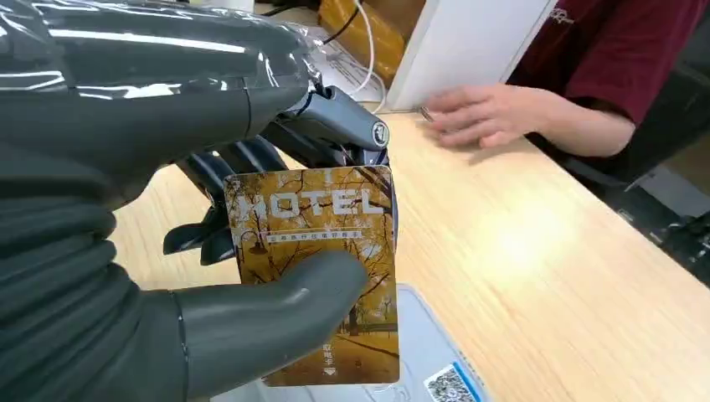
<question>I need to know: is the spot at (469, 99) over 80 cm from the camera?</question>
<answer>No</answer>
